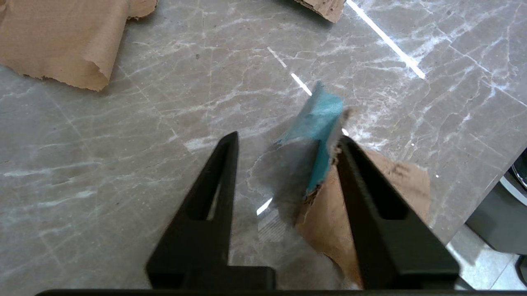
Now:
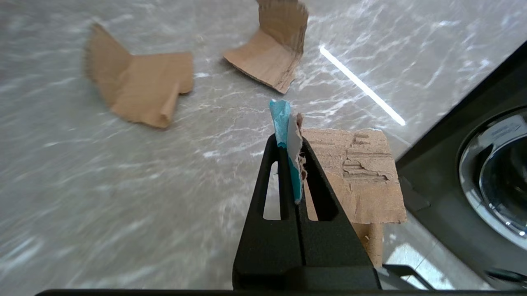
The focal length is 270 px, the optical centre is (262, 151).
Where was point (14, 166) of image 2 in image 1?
out of view
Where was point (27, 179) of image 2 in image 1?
out of view
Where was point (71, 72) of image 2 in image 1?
out of view
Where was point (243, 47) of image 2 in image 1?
out of view
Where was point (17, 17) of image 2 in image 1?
out of view
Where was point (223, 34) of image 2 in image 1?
out of view
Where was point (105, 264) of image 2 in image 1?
out of view
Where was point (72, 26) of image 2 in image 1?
out of view
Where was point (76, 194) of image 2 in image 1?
out of view
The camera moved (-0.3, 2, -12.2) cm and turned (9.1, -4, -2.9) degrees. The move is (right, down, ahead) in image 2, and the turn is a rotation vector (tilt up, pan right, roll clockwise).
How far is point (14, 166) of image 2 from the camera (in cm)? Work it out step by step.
Match in image 1: out of view, so can't triangulate
Depth by eye ≈ 24.5 cm
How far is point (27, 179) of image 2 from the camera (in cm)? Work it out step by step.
Match in image 1: out of view, so can't triangulate
Depth by eye ≈ 24.1 cm
